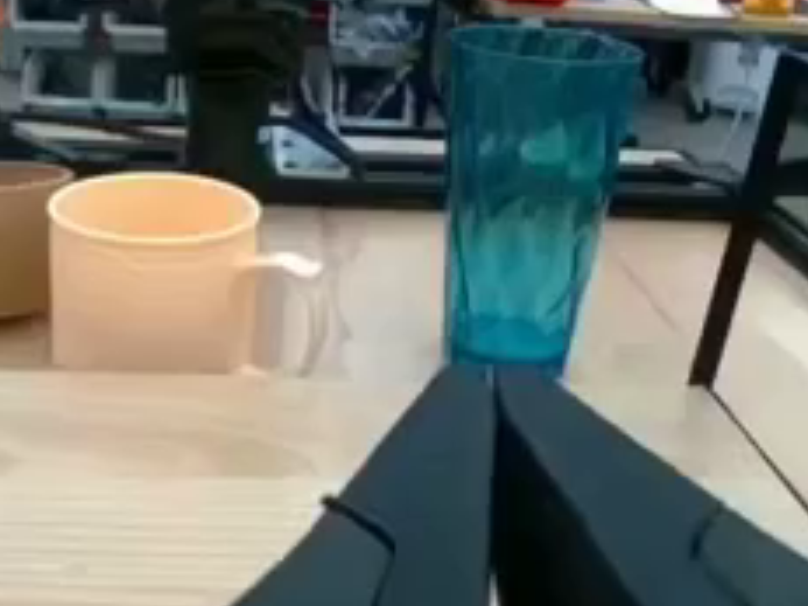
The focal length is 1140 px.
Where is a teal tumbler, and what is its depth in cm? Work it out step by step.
Location: (543, 85)
Endpoints: (448, 191), (605, 203)
Apparent size = sqrt((605 - 448)^2 + (203 - 191)^2) = 157 px
True size ≈ 7.1 cm
Depth = focal length * true size / apparent size = 1140 * 7.1 / 157 = 51.6 cm
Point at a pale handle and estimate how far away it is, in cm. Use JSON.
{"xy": [302, 267], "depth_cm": 44.8}
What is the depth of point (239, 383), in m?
0.42
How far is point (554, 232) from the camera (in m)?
0.51
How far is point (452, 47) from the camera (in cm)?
51.7
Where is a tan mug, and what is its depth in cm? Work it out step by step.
Location: (162, 267)
Endpoints: (53, 270), (318, 274)
Apparent size = sqrt((318 - 53)^2 + (274 - 270)^2) = 265 px
True size ≈ 10.4 cm
Depth = focal length * true size / apparent size = 1140 * 10.4 / 265 = 44.7 cm
